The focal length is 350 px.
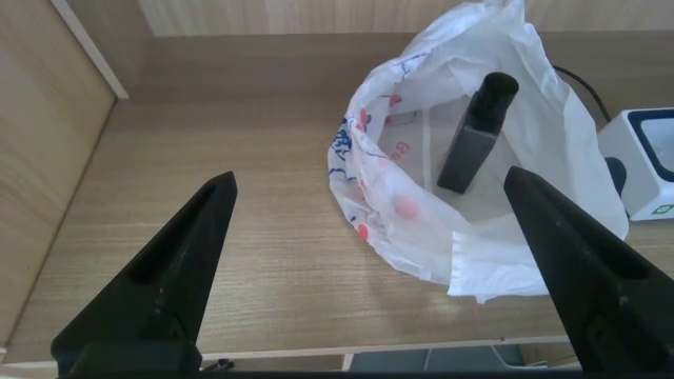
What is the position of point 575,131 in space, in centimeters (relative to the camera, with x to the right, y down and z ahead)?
(21.8, -5.9, 31.9)

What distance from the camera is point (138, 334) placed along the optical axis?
6.8 cm

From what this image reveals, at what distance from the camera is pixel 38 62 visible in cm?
32.3

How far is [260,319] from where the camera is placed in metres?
0.301

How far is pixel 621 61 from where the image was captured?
1.662 ft

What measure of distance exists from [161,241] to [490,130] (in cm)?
28.0

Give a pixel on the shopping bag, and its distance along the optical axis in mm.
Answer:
[475, 242], 244 mm

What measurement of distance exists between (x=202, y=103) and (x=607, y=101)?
20.87 inches

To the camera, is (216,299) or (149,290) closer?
(149,290)

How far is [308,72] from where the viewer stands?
1.567ft

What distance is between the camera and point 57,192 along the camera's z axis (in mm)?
341

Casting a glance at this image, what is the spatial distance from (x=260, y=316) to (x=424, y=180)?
0.218 m

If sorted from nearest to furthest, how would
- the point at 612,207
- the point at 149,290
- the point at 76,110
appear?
the point at 149,290, the point at 612,207, the point at 76,110

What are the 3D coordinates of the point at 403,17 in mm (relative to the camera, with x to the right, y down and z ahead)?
(97, -262, 513)

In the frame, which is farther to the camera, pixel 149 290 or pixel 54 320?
pixel 54 320

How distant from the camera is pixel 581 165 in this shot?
12.07 inches

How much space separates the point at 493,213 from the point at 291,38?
376 millimetres

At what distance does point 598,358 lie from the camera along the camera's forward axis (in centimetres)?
8.0
